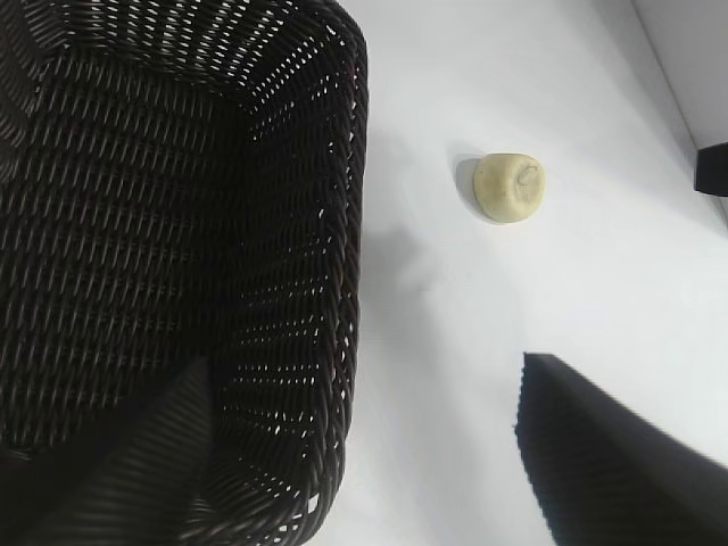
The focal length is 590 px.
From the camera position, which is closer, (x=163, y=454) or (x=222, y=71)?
(x=163, y=454)

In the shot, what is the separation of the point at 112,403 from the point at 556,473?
279 mm

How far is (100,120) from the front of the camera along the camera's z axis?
0.368m

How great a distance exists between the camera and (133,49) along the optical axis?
37.8 cm

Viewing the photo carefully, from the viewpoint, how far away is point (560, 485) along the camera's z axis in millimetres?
105

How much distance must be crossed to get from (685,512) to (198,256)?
334mm

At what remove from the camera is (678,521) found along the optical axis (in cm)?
6.9

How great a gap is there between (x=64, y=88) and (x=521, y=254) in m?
0.382

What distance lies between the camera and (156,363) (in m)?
0.334

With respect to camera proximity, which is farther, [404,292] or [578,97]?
[578,97]

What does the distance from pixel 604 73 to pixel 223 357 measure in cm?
58.7

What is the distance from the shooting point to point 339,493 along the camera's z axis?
0.378 meters

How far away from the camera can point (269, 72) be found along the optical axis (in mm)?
390

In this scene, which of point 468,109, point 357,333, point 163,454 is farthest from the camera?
point 468,109

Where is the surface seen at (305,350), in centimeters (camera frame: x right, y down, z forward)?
(-3.2, 4.5, 28.6)

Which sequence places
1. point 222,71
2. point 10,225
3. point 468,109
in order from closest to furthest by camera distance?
point 10,225 → point 222,71 → point 468,109

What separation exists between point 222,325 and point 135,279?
0.057 meters

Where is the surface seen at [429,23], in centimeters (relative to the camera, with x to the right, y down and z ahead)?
(5.6, -22.6, 56.7)

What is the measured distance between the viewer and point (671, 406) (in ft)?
1.906

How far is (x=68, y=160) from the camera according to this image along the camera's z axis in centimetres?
35.2

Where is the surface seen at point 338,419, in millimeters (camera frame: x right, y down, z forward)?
(-14, 72, 262)

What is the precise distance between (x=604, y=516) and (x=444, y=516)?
353mm

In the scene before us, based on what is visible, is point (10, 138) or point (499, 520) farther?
point (499, 520)
